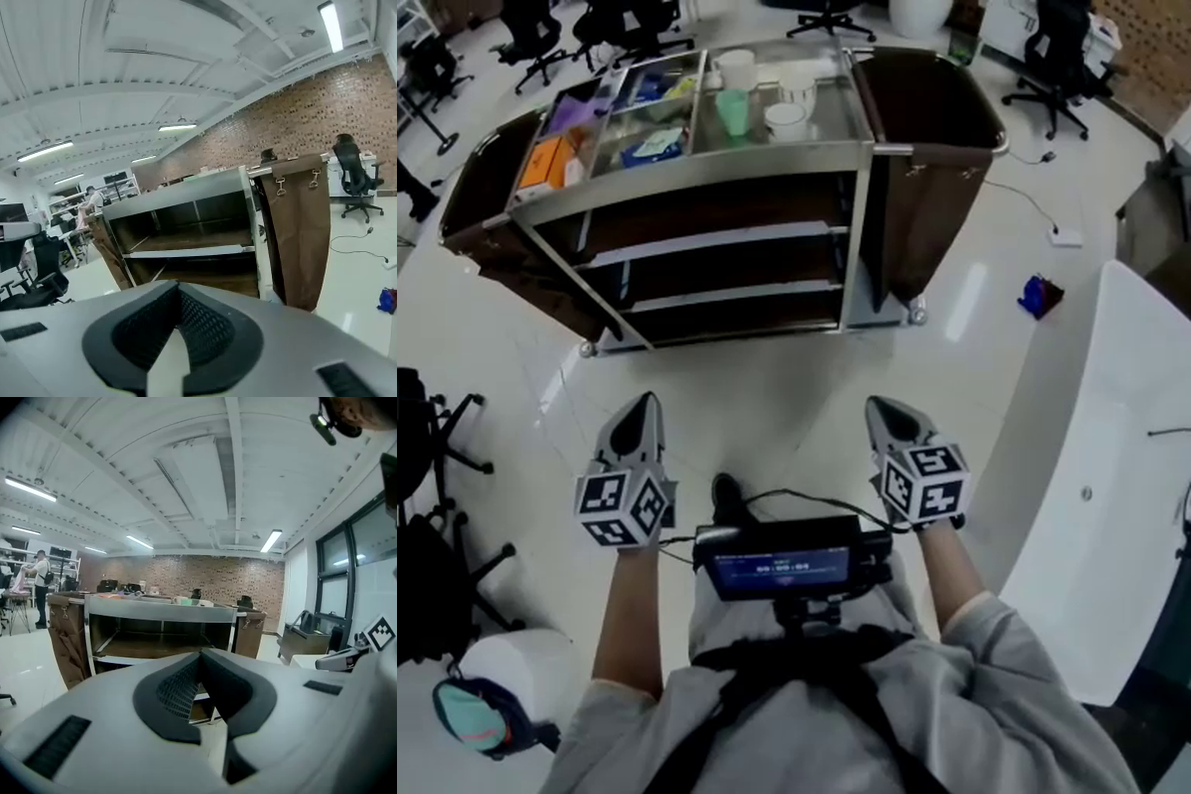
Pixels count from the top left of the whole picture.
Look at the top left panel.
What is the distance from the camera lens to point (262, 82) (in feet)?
9.479

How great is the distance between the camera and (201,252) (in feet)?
2.113

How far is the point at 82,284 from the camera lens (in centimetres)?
176.4

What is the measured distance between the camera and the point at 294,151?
302.9cm

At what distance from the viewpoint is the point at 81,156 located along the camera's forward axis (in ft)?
12.395

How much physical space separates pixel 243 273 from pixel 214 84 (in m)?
3.519

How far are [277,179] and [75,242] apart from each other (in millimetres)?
4289

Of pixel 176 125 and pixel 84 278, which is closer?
pixel 84 278

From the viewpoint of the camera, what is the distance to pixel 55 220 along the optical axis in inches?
107.53

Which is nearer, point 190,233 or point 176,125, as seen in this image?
point 190,233

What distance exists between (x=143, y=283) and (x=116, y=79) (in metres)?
2.665

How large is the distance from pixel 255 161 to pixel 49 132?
473.6 cm

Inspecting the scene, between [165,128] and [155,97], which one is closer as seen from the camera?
[155,97]

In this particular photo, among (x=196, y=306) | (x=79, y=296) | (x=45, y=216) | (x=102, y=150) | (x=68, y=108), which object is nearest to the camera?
(x=196, y=306)

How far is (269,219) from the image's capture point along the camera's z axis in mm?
542

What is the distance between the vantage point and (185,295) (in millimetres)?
92

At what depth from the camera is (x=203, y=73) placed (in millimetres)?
2345

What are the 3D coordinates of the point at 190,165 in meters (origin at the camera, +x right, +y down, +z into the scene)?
(-0.307, -1.259, 5.607)

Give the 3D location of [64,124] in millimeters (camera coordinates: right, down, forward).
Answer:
(-2524, -1502, 2098)

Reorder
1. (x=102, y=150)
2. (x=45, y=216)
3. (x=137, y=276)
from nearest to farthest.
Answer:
(x=137, y=276), (x=45, y=216), (x=102, y=150)

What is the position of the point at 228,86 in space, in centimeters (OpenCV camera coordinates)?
(74.9, -257.8, 306.7)

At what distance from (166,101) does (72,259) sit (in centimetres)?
439.8

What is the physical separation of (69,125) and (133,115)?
4.611ft
